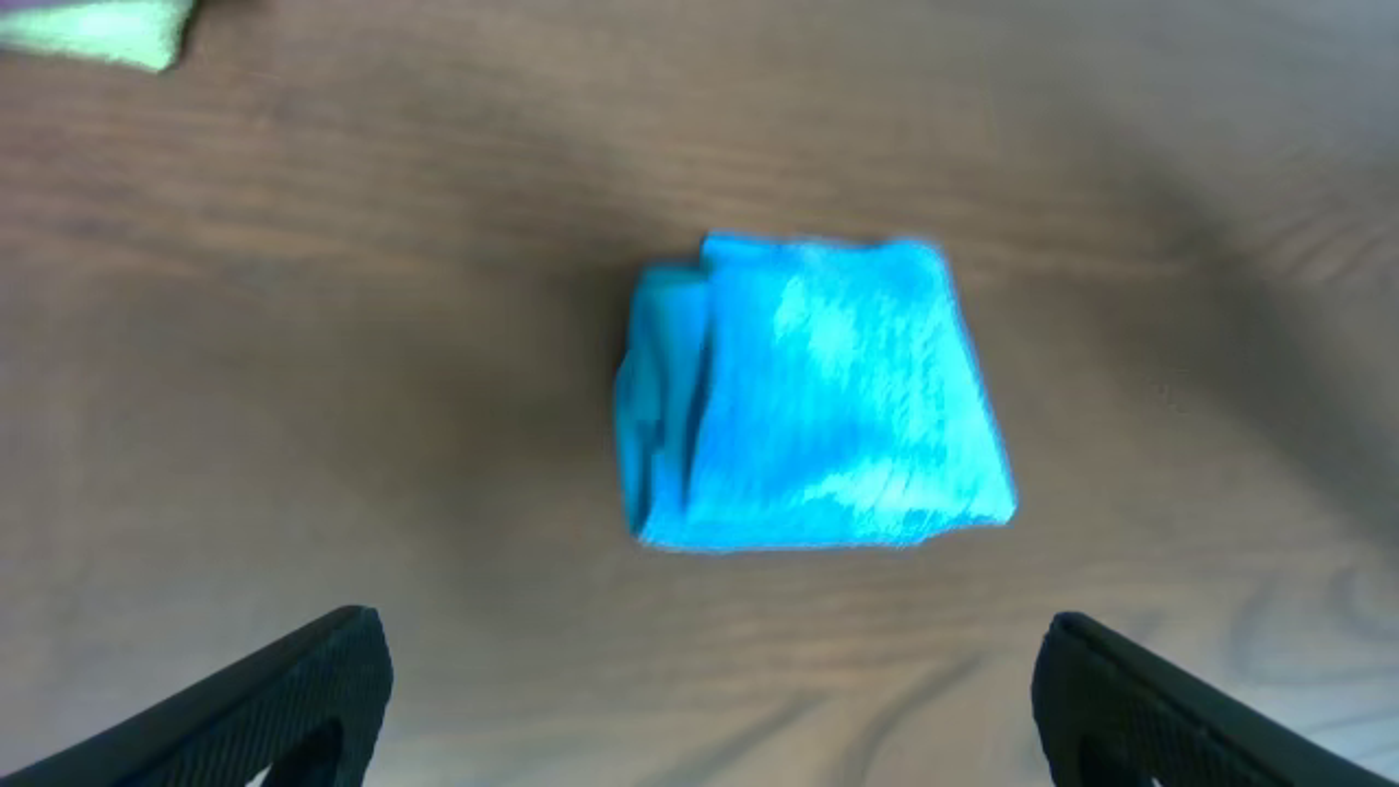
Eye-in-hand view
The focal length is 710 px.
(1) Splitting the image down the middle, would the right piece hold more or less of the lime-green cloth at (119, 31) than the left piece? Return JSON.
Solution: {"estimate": "less"}
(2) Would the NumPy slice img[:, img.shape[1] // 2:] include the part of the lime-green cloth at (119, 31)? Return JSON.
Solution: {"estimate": "no"}
